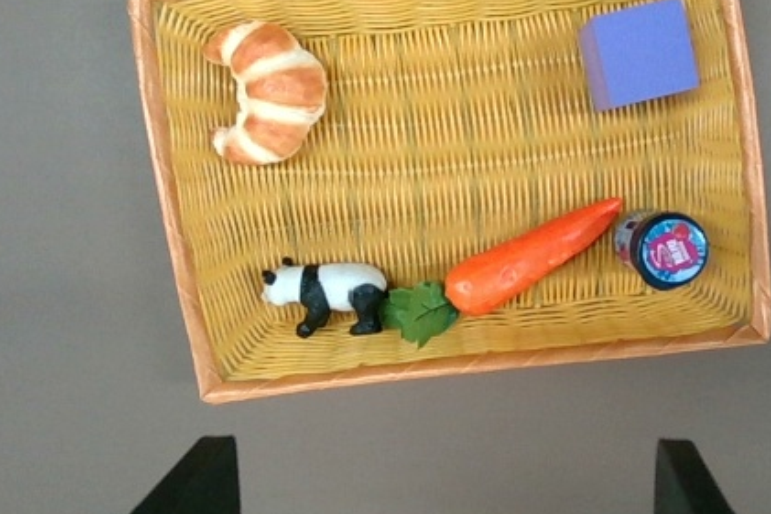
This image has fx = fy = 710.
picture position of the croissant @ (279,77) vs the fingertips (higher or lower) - Higher
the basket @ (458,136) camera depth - 0.527 m
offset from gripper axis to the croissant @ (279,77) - Left by 0.134 m / up by 0.126 m
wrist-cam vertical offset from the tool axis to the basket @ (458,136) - Up by 0.087 m
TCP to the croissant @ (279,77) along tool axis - 0.329 m
